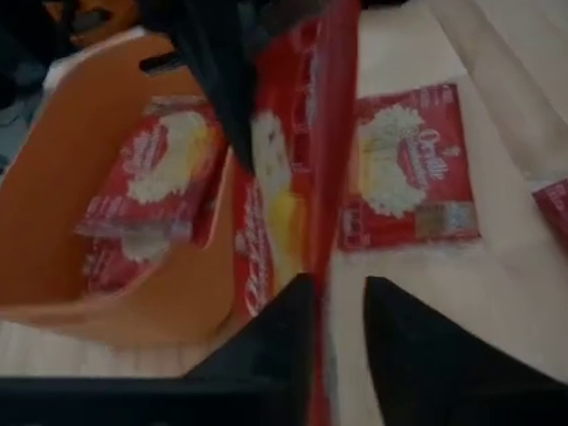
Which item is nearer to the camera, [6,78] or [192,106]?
[192,106]

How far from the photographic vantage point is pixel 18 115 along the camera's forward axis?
2559 millimetres

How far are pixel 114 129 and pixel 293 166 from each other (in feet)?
1.195

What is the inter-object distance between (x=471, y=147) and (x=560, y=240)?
4.22 inches

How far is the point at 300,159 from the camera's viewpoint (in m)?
0.141

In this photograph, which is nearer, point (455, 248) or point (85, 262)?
point (455, 248)

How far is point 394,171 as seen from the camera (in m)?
0.363

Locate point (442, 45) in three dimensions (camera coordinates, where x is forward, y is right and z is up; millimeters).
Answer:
(447, 163, 171)

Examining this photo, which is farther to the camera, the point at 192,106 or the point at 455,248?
the point at 192,106

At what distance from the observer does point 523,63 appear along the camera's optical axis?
0.397m

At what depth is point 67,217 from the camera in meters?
0.400

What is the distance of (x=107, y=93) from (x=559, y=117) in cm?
40.9

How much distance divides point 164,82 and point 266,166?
32.7 centimetres

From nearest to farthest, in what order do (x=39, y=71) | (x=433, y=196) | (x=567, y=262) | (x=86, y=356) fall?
(x=567, y=262) < (x=433, y=196) < (x=86, y=356) < (x=39, y=71)

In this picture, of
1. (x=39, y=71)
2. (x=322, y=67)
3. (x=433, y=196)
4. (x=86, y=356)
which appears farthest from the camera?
(x=39, y=71)

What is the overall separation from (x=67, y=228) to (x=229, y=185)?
16.3 cm

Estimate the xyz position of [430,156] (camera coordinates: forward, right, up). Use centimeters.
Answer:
(35.9, 12.1, 4.6)

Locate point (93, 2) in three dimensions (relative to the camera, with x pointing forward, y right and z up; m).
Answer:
(2.297, -0.962, 1.069)

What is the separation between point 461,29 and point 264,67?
373mm

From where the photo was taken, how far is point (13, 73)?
2532 mm

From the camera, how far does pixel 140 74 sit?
17.25 inches

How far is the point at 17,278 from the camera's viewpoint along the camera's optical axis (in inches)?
13.66

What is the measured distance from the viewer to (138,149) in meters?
0.413
